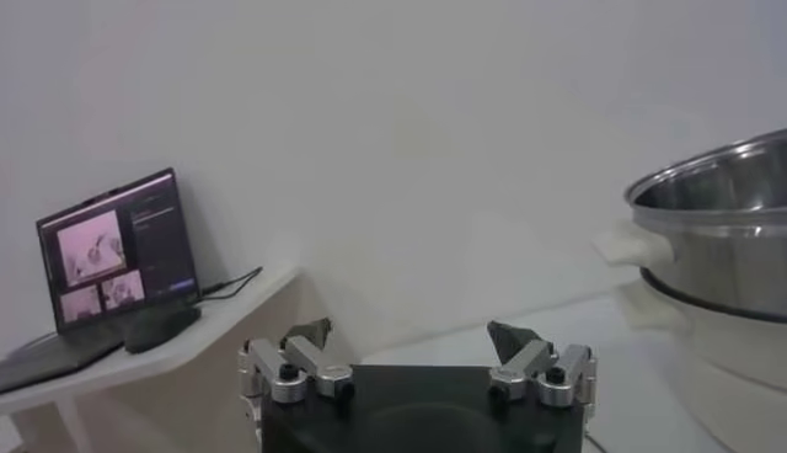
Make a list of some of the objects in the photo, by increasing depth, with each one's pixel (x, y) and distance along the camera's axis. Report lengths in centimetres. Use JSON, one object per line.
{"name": "silver metal steamer pot", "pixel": [708, 230], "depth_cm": 27.4}
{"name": "white electric cooker", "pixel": [706, 234], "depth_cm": 27.7}
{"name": "black computer mouse", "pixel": [151, 329], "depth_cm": 51.4}
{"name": "black laptop", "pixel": [119, 252], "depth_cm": 80.0}

